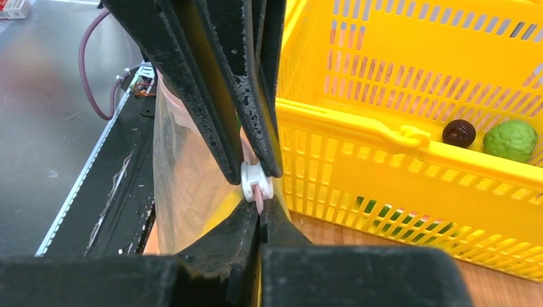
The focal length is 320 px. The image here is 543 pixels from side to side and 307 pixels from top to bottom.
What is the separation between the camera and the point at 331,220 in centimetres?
45.4

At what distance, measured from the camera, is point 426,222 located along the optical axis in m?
0.375

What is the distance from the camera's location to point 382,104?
23.38 inches

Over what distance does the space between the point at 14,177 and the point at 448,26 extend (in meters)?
0.692

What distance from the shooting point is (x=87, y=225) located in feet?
1.493

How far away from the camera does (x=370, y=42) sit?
1.697 feet

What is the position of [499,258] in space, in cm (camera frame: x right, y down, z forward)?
(28.4, 13.1, 39.1)

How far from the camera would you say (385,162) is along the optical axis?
0.303m

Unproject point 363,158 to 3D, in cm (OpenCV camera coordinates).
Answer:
(8.9, 0.5, 30.8)

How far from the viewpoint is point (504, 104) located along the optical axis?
1.719 feet

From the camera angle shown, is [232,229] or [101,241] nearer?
[232,229]

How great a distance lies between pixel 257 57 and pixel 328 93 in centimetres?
50.7

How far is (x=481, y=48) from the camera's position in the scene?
1.553 ft

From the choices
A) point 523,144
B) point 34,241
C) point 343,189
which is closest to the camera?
point 343,189

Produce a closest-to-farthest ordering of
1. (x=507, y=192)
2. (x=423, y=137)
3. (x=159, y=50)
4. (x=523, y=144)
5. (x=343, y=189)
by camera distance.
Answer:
(x=159, y=50) → (x=423, y=137) → (x=507, y=192) → (x=343, y=189) → (x=523, y=144)

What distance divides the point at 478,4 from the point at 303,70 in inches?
9.95

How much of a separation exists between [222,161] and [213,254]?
0.038 m

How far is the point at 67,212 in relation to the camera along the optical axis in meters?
0.467

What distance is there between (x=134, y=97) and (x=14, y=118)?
8.02 inches

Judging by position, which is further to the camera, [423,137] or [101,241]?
[101,241]

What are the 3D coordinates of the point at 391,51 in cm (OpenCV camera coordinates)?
(19.3, -16.3, 51.7)

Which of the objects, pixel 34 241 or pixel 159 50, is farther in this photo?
pixel 34 241

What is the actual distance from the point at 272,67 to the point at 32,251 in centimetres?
47.3
